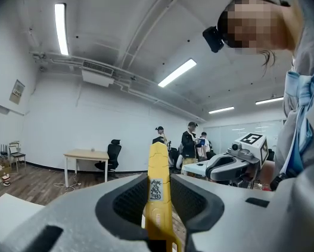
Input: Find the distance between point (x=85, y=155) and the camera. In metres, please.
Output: Maybe 1.705 m.
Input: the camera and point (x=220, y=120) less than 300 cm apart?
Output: No.
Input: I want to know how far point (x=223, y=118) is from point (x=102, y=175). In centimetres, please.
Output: About 623.5 cm apart.
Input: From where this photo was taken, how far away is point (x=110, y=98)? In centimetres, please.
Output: Around 289.9 cm.
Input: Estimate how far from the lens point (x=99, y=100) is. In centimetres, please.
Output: About 269.4 cm from the camera.
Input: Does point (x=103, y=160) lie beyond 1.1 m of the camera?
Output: Yes.
